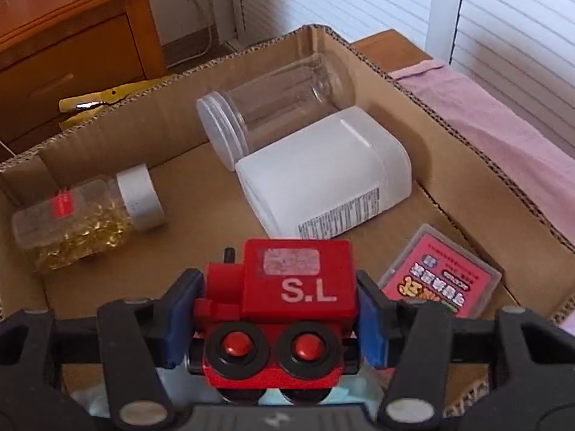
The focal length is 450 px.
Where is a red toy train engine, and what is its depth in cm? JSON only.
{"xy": [273, 316], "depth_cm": 12.1}
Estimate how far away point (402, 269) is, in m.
0.231
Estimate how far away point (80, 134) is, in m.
0.273
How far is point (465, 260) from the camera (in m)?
0.230
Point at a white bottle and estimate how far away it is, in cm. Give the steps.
Position in the image: (341, 171)
Opposite edges: (303, 128), (352, 227)
Apparent size = sqrt((352 - 303)**2 + (227 - 128)**2) = 110 px
Real size ~ 6.4 cm
Distance = focal length * real size / apparent size = 450 * 6.4 / 110 = 26.2 cm
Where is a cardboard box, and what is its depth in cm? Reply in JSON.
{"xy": [462, 193], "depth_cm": 23.8}
